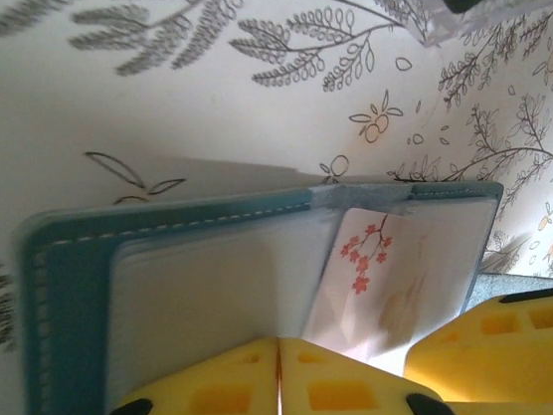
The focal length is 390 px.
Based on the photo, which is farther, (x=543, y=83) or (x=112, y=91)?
(x=543, y=83)

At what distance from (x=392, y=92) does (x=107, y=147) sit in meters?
0.071

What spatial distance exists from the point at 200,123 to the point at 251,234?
0.081ft

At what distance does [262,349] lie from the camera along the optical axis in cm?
8.1

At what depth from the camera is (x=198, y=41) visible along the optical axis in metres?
0.068

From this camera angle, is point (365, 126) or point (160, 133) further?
point (365, 126)

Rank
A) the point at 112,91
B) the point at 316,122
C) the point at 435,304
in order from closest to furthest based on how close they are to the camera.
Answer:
the point at 112,91 → the point at 316,122 → the point at 435,304

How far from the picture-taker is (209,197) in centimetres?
8.0

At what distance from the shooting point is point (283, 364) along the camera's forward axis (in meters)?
0.074

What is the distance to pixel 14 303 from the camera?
0.064 metres

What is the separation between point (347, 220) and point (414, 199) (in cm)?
2.8

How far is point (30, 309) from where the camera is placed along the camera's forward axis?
6.4cm

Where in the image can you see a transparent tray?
(508, 2)

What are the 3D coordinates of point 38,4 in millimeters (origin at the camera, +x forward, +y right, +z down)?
(53, -33, -28)

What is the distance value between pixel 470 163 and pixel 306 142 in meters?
0.077

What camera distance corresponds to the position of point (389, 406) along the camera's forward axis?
6.0 centimetres

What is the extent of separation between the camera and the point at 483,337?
0.108 metres

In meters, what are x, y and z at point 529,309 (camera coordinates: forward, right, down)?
(0.113, 0.074, 0.030)
